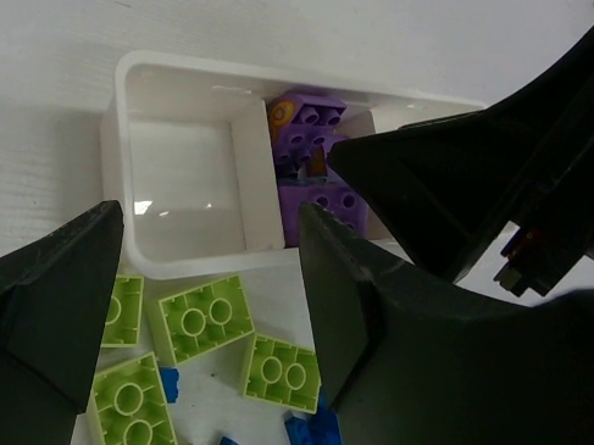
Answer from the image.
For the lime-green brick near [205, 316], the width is 3.1cm.
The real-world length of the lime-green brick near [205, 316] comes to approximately 4.9cm.
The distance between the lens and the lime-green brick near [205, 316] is 23.9cm.
